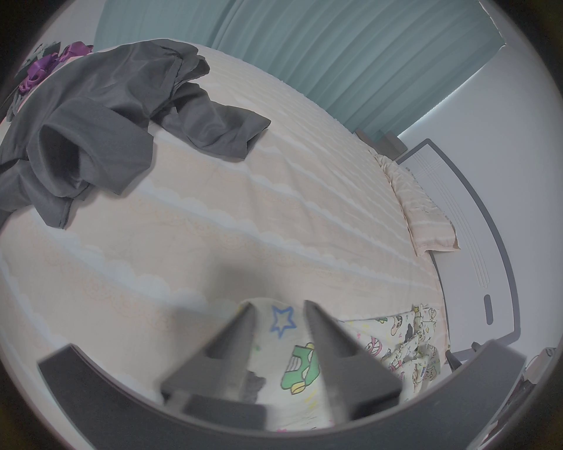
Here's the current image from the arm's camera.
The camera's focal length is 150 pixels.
From where the picture was taken, the point at (228, 179) is about 166 mm away.
A string stretched from the point at (228, 179) to the point at (419, 228) would measure 767 mm.
Seen from the camera, the point at (291, 108) lies at a depth of 440 mm.
From the viewpoint of this photo, the point at (173, 191) is 126 mm away.
Between the point at (171, 241) and the point at (419, 228), the greater distance from the camera belongs to the point at (419, 228).
The distance from the camera to the point at (363, 240) comes out to 269 mm.
From the viewpoint of this photo, the point at (149, 147) is 114 mm away.
